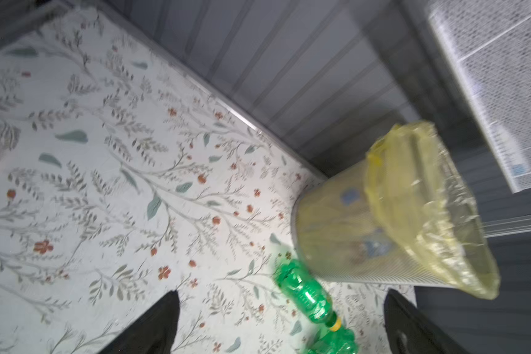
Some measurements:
Sideways direction for the bin @ (x=388, y=224) to reach alignment with the gripper, in image terms: left.
Horizontal side of the crushed green bottle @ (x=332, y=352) where the fingertips appear: left
The bin @ (x=388, y=224) is the target; the vertical direction the crushed green bottle needs to travel in the image is up.
